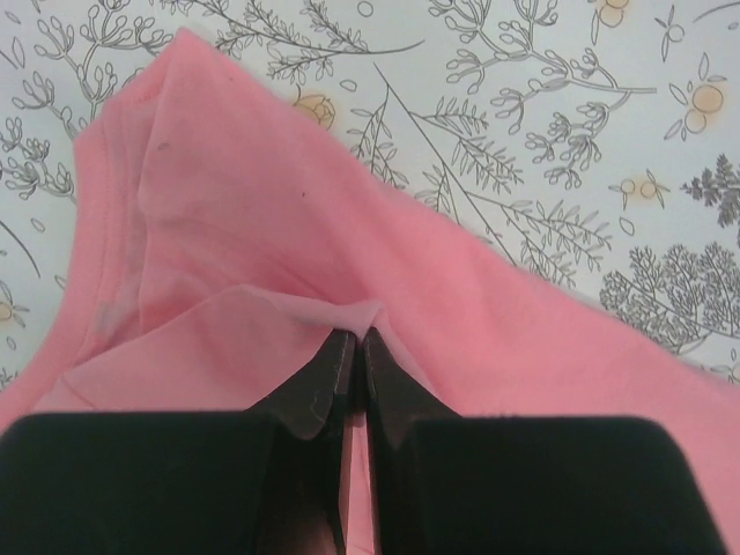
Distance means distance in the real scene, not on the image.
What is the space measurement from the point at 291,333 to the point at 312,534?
0.128m

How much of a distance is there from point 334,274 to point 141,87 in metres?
0.109

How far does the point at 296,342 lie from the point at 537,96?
14.1 cm

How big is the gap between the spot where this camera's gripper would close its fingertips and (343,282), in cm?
4.1

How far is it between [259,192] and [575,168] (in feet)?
0.433

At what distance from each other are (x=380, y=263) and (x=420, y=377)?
51 mm

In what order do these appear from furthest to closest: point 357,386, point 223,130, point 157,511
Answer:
point 223,130, point 357,386, point 157,511

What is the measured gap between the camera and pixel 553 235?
19.4cm

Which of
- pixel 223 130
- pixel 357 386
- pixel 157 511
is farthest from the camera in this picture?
pixel 223 130

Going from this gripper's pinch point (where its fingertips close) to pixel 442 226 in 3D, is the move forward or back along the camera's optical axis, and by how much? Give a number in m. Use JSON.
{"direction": "forward", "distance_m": 0.040}

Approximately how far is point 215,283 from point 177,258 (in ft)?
0.061

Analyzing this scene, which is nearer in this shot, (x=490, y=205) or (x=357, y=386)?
(x=357, y=386)

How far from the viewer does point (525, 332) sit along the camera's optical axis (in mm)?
195

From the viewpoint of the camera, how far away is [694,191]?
7.56 inches

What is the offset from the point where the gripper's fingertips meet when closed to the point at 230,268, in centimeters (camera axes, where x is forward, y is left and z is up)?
(3.7, 5.2, 2.3)

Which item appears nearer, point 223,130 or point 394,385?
point 394,385

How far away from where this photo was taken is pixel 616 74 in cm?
18.5

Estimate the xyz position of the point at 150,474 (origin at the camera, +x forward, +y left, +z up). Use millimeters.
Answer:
(31, 14, -13)

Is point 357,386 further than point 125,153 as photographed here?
No

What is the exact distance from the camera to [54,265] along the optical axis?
0.633ft

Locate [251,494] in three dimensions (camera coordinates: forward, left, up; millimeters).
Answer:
(30, 7, -14)

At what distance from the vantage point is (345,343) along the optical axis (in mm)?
121

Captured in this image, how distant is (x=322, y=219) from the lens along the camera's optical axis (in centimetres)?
18.3

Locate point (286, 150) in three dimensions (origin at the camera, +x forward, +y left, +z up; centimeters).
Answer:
(18.0, 3.0, 5.2)

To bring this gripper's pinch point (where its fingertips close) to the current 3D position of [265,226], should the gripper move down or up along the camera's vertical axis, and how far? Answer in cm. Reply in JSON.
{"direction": "up", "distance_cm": 4.1}

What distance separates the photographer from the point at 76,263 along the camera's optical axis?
188 millimetres

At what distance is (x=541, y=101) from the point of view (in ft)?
0.612
